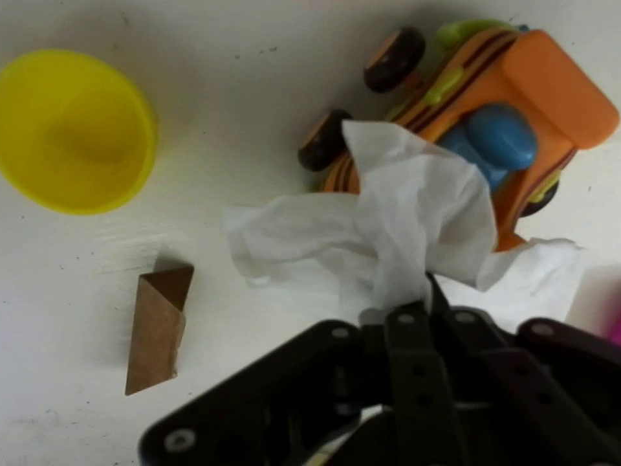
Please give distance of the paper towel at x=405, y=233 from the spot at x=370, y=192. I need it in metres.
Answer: 0.016 meters
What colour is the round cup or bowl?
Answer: The round cup or bowl is yellow.
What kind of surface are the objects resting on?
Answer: They are resting on a white surface with some small marks and specks.
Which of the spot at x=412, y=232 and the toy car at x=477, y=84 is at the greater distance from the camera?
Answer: the toy car at x=477, y=84
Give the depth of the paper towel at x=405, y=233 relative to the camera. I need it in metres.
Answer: 0.141 meters
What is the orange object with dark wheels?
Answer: A toy car
